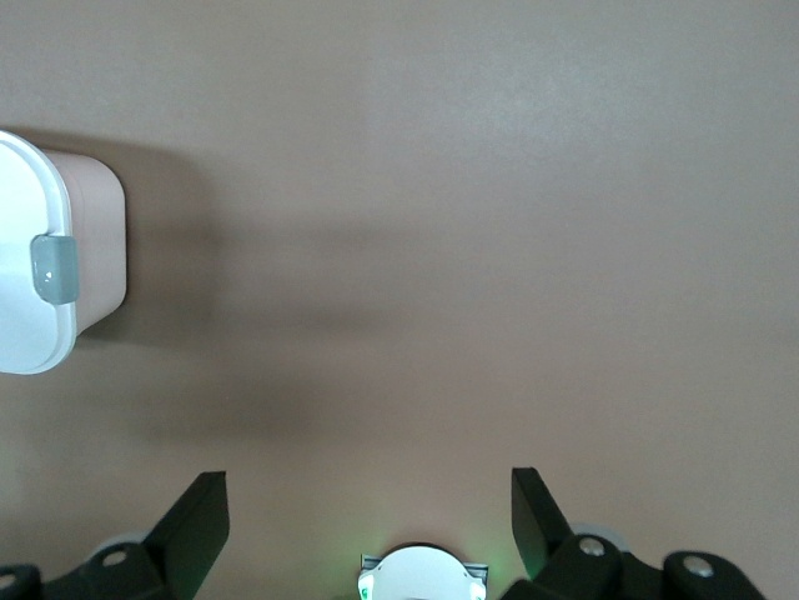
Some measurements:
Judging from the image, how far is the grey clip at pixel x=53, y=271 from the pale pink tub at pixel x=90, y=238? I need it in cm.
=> 6.8 cm.
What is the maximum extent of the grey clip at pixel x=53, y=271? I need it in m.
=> 0.064 m.
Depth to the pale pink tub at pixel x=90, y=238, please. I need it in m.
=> 0.496 m.
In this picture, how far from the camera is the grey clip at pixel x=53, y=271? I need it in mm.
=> 440 mm.
